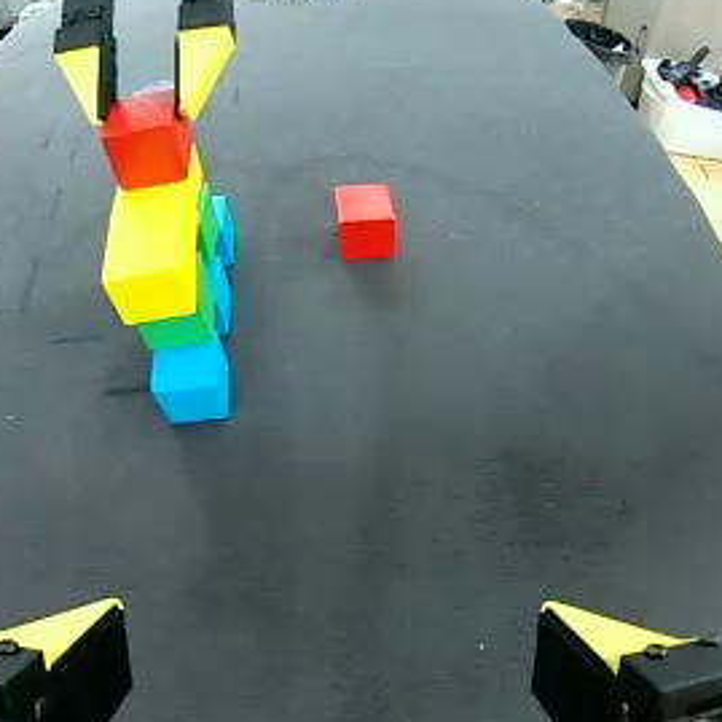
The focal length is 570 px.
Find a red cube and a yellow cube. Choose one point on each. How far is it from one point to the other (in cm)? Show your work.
Red cube: at (366, 205), depth ≈ 28.9 cm
Yellow cube: at (146, 269), depth ≈ 19.5 cm
Gap across the image ≈ 10.4 cm
Depth gap = 28.9 - 19.5 = 9.4 cm
Distance = √(gap across the image² + depth gap²) = √(10.4² + 9.4²) = 14.0 cm
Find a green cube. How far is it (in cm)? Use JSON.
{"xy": [186, 331], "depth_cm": 23.3}
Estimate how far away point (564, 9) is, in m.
2.039
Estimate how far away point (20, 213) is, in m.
0.351
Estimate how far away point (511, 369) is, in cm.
27.3
